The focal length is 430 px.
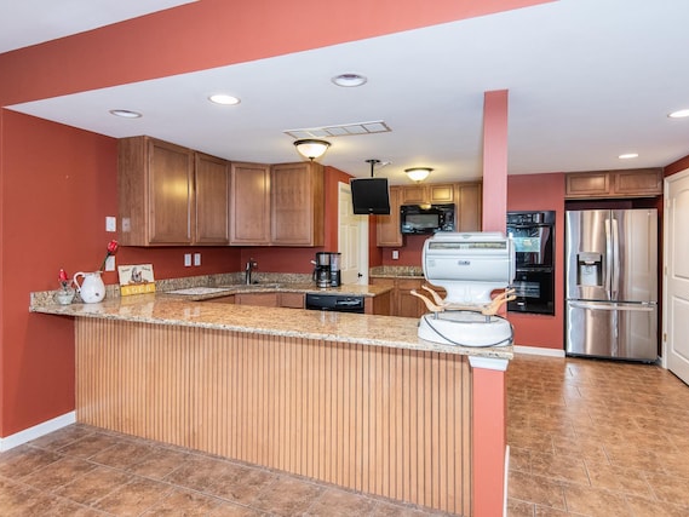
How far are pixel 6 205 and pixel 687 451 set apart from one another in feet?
14.9

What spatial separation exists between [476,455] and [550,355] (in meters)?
3.67

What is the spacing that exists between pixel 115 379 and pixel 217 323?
1277 millimetres

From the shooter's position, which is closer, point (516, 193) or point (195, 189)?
point (195, 189)

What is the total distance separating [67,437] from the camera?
289 centimetres

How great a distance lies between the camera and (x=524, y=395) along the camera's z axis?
3.78m

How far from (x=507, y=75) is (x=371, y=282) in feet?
13.4

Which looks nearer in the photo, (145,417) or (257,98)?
(257,98)

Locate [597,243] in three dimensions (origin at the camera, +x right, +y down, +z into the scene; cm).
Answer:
(284, -16, 489)

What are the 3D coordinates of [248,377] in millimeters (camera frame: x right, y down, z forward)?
(-580, 718, 2600)

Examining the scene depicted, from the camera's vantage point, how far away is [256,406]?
8.48ft

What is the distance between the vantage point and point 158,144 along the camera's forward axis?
340cm

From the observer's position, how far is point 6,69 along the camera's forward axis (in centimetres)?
258

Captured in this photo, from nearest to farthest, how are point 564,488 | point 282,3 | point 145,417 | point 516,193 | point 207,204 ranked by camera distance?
point 282,3 → point 564,488 → point 145,417 → point 207,204 → point 516,193

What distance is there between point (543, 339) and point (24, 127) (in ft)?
17.5

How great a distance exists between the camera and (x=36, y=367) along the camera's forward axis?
2.86 m

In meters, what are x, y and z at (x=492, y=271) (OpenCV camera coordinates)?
(0.65, 0.06, 1.92)

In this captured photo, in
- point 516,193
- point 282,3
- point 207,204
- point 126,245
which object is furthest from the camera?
point 516,193

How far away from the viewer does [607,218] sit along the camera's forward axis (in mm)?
4841

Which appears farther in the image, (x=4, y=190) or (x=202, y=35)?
(x=4, y=190)

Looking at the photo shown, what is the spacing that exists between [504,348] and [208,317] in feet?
5.09

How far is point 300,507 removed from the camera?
2172mm

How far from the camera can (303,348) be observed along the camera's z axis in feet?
8.06
